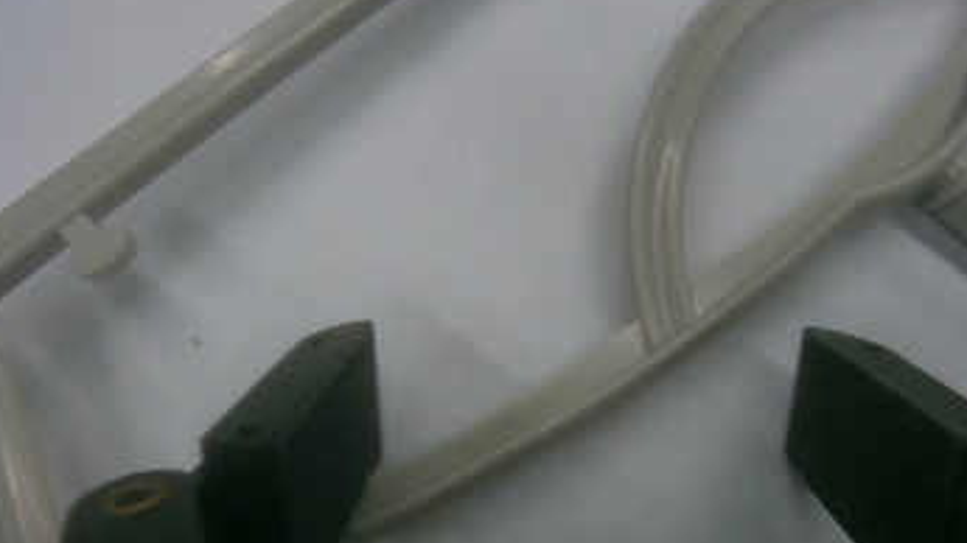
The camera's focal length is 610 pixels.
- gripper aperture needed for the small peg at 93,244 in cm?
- 1.1 centimetres
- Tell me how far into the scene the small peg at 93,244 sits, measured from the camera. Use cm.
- 10.8 centimetres
